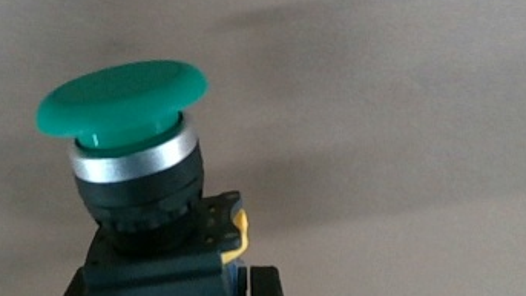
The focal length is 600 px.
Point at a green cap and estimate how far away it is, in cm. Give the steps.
Pixel: (117, 108)
Endpoints: (37, 126), (204, 92)
Apparent size = √((204 - 37)² + (126 - 92)²) = 170 px
Real size ≈ 3.7 cm
Distance from the camera = focal length × real size / apparent size = 600 × 3.7 / 170 = 13.1 cm
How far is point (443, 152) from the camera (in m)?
0.195
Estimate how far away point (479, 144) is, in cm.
19.3
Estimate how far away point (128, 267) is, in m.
0.129
